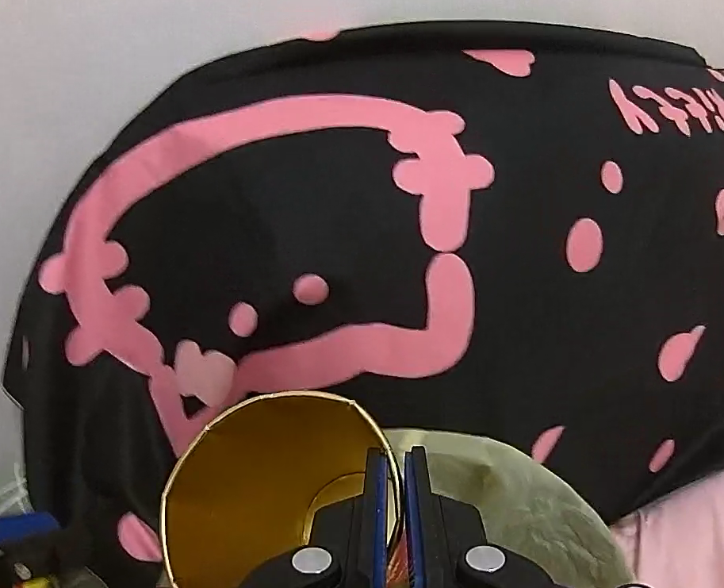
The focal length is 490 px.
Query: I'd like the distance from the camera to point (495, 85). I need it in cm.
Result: 36.0 cm
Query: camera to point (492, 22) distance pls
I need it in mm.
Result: 381 mm
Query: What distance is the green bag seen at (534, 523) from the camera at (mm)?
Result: 192 mm
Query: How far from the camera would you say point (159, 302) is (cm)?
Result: 31.1 cm
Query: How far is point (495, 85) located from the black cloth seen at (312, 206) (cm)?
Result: 19.1 cm
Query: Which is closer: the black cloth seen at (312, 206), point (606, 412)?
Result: the black cloth seen at (312, 206)
